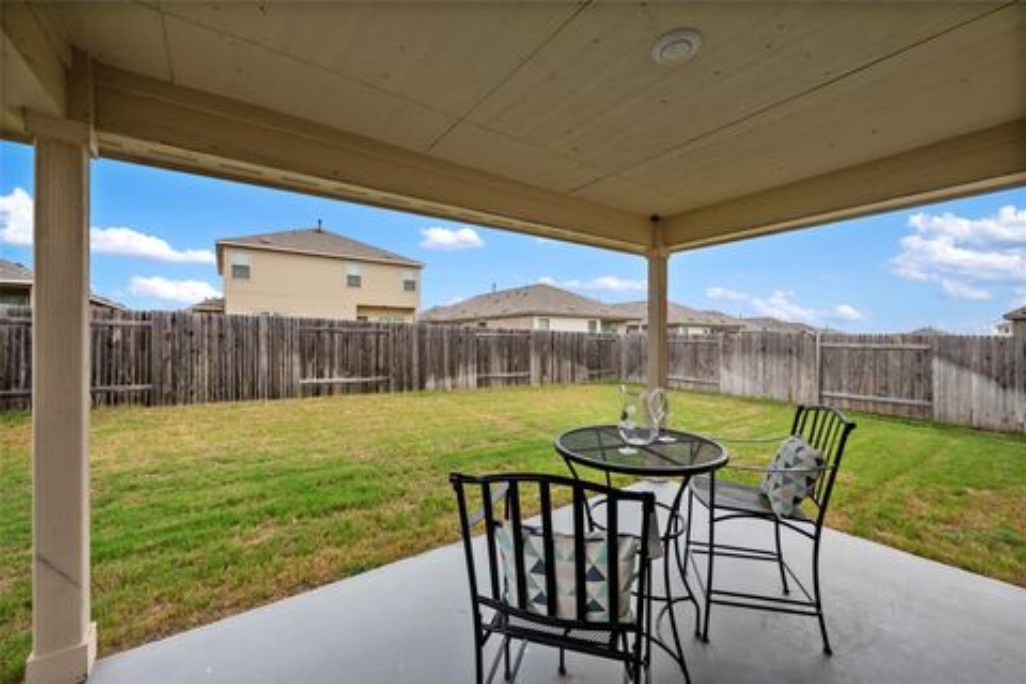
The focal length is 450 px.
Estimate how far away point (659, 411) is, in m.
2.521
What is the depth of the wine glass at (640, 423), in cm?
243.4
